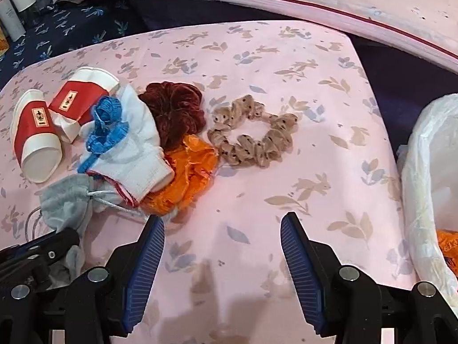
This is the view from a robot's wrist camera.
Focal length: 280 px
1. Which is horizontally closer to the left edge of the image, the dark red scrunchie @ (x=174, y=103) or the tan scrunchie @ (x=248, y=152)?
the dark red scrunchie
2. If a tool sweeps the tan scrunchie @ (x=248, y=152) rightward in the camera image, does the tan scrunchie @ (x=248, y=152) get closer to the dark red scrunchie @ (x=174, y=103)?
no
